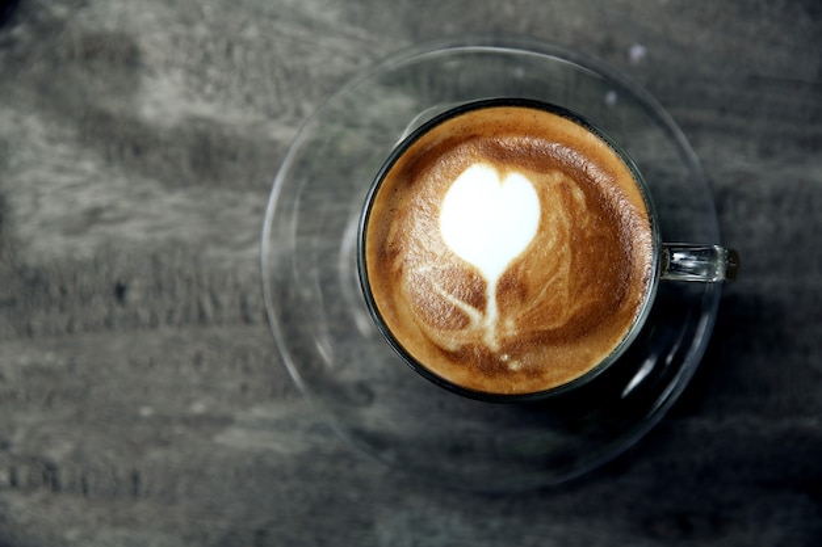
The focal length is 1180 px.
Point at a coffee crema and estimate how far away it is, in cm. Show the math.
Location: (508, 249)
Endpoints: (395, 155), (621, 341)
Size in pixels = √((621 − 395)² + (341 − 155)²) = 293 px
True size ≈ 8.8 cm
Depth = focal length × true size / size in pixels = 1180 × 8.8 / 293 = 35.4 cm
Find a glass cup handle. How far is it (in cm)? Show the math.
Location: (699, 263)
Endpoints: (662, 260), (738, 265)
Size in pixels = √((738 − 662)² + (265 − 260)²) = 76 px
True size ≈ 2.3 cm
Depth = focal length × true size / size in pixels = 1180 × 2.3 / 76 = 35.7 cm
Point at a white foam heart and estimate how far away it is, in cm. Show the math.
Location: (490, 224)
Endpoints: (489, 345), (490, 165)
Size in pixels = √((490 − 489)² + (345 − 165)²) = 180 px
True size ≈ 5.3 cm
Depth = focal length × true size / size in pixels = 1180 × 5.3 / 180 = 34.7 cm
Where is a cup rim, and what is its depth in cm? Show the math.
Location: (424, 367)
Endpoints: (432, 118), (582, 386)
Size in pixels = √((582 − 432)² + (386 − 118)²) = 307 px
True size ≈ 9.2 cm
Depth = focal length × true size / size in pixels = 1180 × 9.2 / 307 = 35.4 cm
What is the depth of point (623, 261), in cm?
35.5
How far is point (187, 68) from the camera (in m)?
0.405
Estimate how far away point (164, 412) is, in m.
0.406
